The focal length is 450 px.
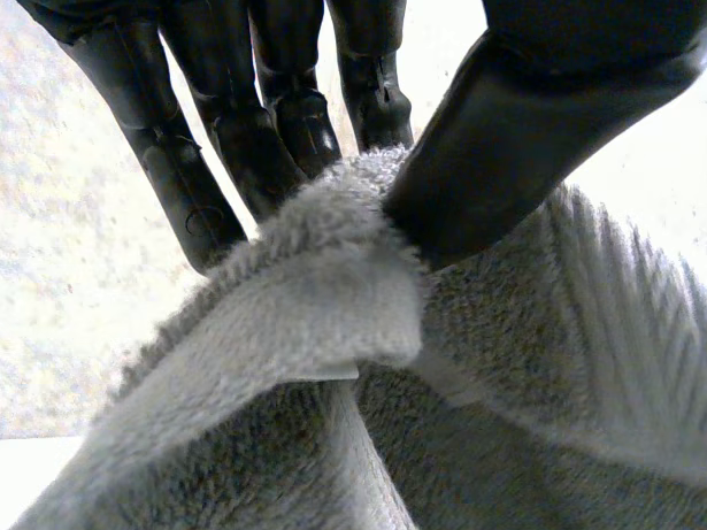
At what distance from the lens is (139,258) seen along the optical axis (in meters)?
0.528

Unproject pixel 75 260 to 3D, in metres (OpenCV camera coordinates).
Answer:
(-0.309, -0.005, 0.496)

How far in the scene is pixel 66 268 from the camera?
19.40 inches

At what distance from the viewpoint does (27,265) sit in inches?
18.70

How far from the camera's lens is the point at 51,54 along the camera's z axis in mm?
470

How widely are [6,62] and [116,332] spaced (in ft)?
0.992

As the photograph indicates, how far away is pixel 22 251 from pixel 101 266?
0.076 meters

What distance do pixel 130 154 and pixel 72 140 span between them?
0.189ft

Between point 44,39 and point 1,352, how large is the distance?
0.332 metres

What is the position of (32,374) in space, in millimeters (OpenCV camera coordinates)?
(-350, 119, 485)

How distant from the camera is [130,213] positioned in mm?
519

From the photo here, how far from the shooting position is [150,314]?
0.539 meters

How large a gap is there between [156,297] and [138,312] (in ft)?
0.088

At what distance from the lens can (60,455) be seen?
47.0 centimetres

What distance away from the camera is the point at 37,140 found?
18.51 inches

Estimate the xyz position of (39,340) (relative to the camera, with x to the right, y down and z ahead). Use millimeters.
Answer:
(-343, 83, 485)

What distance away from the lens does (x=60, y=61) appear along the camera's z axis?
18.70 inches

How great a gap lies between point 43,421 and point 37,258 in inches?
7.15
